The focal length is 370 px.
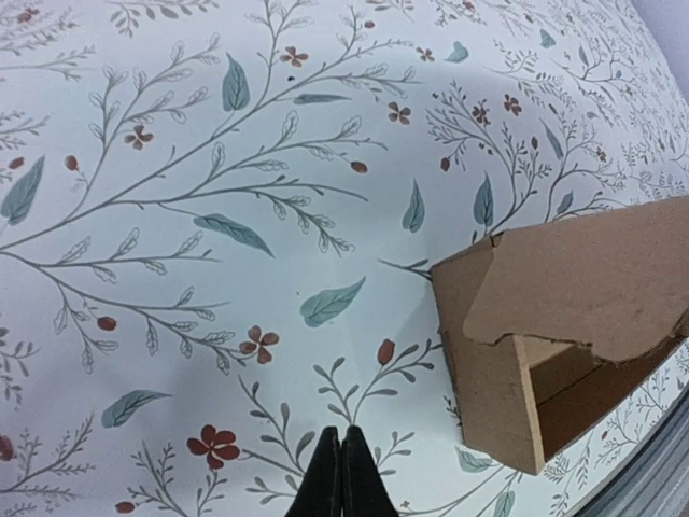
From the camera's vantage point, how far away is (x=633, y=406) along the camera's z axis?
0.678 feet

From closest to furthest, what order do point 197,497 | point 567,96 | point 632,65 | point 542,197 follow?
point 197,497, point 542,197, point 567,96, point 632,65

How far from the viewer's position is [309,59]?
0.565 ft

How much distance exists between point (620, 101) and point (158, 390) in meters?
0.45

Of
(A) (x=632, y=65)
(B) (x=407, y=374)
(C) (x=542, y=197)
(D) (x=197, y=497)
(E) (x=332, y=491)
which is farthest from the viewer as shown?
(A) (x=632, y=65)

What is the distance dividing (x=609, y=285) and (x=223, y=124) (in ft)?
0.51

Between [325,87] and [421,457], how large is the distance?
0.606 ft

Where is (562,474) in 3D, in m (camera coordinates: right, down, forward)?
(0.140, 0.140, 0.174)

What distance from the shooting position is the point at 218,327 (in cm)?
13.6

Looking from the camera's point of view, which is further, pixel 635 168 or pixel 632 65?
pixel 632 65

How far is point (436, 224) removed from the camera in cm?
17.5

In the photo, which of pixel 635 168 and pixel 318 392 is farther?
pixel 635 168

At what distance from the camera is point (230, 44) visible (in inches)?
6.33

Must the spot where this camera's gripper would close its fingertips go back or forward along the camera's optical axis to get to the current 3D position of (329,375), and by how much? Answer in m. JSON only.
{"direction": "forward", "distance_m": 0.053}

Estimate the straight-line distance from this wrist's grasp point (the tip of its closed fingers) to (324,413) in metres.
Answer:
0.05

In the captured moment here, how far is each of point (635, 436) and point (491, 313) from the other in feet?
0.85

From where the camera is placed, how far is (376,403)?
149 mm

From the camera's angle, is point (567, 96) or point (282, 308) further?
point (567, 96)

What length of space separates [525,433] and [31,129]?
0.25 metres

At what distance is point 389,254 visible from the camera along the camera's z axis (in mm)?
164

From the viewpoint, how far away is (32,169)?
12.1 cm

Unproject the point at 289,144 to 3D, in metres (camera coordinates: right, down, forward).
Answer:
(-0.023, -0.049, 0.160)

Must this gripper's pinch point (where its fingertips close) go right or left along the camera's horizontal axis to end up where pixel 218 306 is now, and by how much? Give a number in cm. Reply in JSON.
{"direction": "left", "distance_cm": 4.9}

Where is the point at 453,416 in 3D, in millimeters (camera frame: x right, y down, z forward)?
(54, 78, 159)

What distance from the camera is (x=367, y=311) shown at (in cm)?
15.6

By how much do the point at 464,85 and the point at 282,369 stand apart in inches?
7.51

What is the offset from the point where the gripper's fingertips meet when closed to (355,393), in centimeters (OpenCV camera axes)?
(0.6, 0.7, 5.5)
